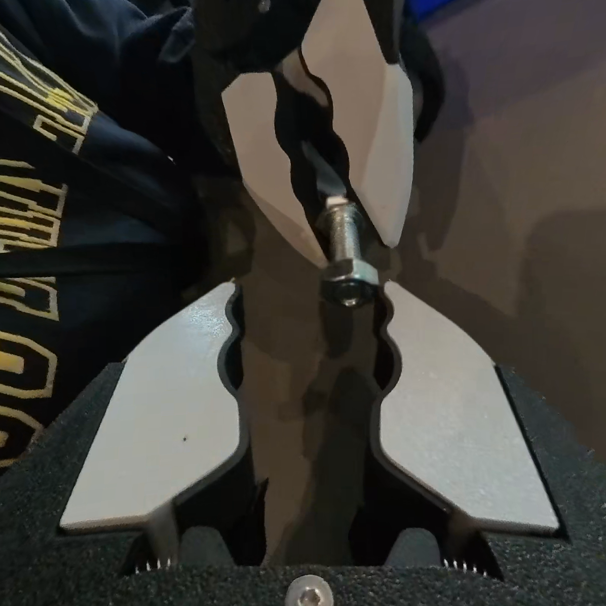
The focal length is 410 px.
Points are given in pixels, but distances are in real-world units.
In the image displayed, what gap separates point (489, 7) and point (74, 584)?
34.8 centimetres

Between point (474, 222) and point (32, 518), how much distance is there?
0.617 ft

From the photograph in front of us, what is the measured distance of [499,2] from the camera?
26.8 centimetres

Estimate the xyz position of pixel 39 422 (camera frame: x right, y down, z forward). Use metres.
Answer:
(-0.091, 0.042, 0.141)

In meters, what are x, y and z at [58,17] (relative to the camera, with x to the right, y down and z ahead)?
(-0.159, -0.184, 0.278)

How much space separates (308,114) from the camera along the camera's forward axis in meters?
0.18

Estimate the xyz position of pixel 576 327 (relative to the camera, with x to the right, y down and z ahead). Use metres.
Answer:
(0.098, 0.009, 0.143)

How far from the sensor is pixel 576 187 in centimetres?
17.2

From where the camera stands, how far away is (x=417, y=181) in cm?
21.9

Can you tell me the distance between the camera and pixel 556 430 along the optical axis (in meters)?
0.07

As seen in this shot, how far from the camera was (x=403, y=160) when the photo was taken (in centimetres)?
13.6

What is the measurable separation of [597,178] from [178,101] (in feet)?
0.85

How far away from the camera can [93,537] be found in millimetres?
58

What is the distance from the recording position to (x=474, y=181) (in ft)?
0.66

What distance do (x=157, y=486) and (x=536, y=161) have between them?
0.671 ft

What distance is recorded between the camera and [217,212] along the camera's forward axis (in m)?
0.30
